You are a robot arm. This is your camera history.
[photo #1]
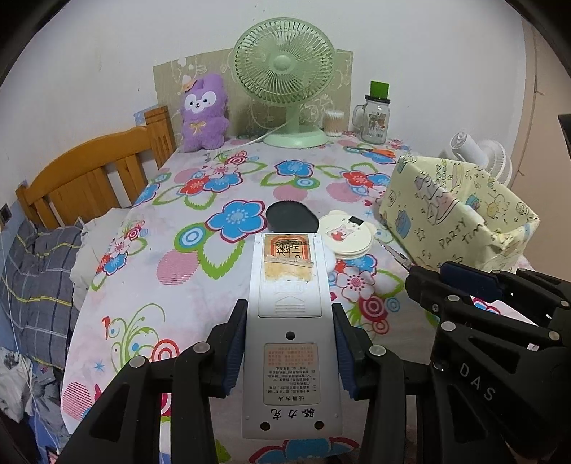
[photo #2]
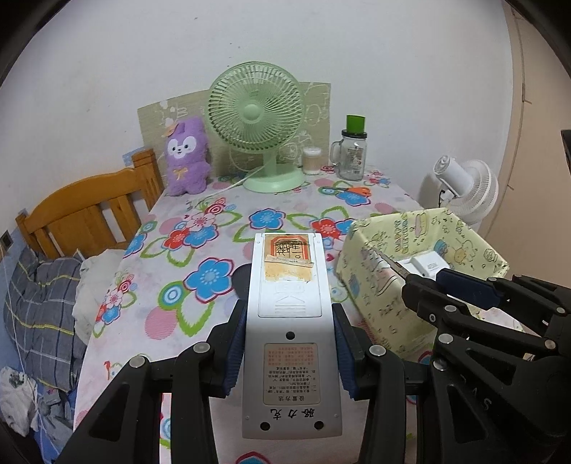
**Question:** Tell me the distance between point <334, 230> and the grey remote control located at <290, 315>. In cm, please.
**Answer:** Straight-line distance, point <334, 230> to the grey remote control located at <290, 315>: 33 cm.

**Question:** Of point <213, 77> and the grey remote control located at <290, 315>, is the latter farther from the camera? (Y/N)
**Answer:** N

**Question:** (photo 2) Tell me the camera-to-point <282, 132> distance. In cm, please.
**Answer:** Point <282, 132> is at a depth of 45 cm.

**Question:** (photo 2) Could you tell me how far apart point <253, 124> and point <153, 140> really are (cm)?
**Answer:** The Euclidean distance from point <253, 124> to point <153, 140> measures 38 cm.

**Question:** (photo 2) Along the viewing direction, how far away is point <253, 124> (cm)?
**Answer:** The camera sees point <253, 124> at a depth of 42 cm.

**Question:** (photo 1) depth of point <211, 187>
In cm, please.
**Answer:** The camera sees point <211, 187> at a depth of 37 cm.

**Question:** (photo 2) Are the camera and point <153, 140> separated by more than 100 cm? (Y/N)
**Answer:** N

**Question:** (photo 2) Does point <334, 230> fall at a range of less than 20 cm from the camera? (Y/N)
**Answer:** N

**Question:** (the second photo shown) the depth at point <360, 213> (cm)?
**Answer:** From where the picture was taken, point <360, 213> is about 46 cm away.

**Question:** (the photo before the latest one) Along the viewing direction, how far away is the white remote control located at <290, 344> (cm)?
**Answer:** The camera sees the white remote control located at <290, 344> at a depth of 9 cm.

